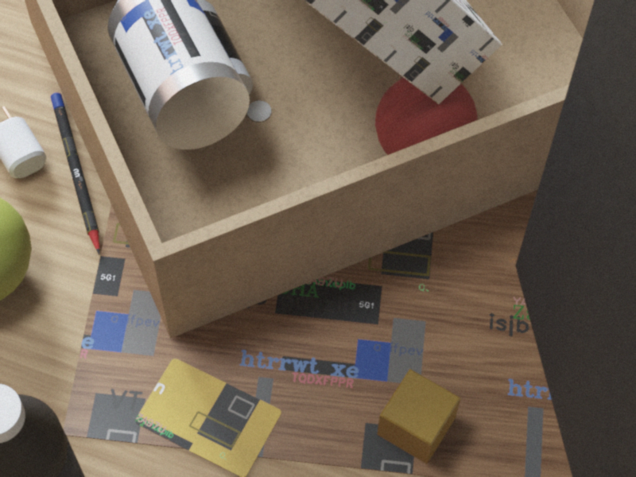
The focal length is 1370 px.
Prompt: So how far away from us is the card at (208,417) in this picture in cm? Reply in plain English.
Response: Looks like 93.5 cm.

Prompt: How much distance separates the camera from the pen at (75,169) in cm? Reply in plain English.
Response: It's 101.7 cm away.

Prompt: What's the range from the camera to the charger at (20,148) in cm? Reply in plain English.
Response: About 100.8 cm.

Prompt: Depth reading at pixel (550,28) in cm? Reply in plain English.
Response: Its depth is about 108.7 cm.

